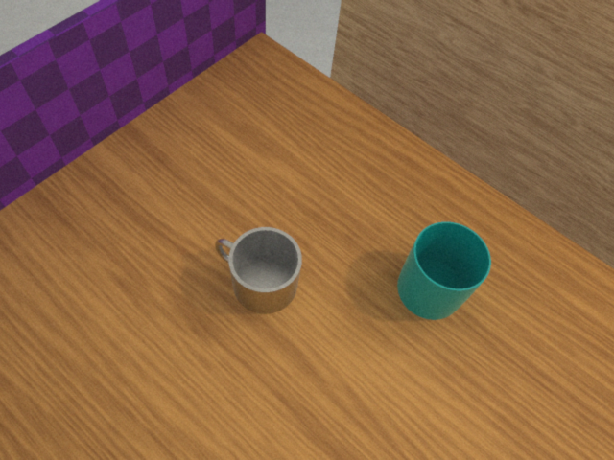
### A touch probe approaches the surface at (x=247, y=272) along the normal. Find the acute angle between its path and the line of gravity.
0°

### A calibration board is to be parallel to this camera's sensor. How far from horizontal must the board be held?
30°

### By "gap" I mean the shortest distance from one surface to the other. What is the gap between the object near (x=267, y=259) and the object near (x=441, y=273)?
142 millimeters

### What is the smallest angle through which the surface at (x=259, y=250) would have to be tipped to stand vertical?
2°

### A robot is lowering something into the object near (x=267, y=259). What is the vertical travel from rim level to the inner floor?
72 millimeters

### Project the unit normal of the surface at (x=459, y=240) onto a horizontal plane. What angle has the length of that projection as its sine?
90°

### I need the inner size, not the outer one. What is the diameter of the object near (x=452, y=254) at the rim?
95 millimeters

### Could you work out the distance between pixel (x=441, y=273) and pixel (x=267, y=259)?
257 millimeters

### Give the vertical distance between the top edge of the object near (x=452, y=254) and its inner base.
101 millimeters

